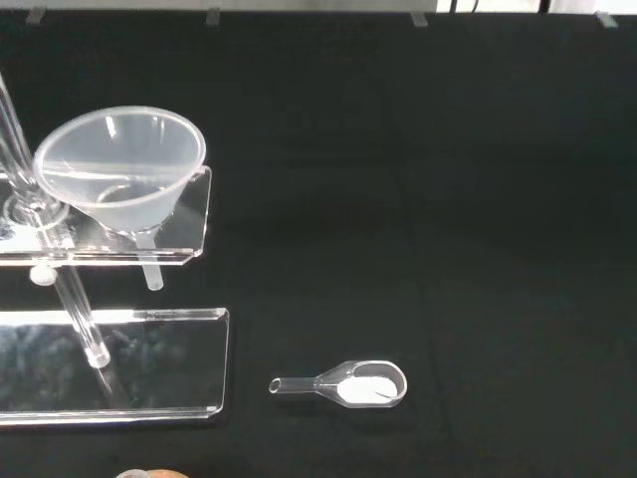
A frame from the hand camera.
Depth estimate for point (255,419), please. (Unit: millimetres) 461 mm
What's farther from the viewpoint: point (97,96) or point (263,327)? point (97,96)
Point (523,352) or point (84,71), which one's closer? point (523,352)
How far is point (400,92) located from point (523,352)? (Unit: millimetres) 383 mm
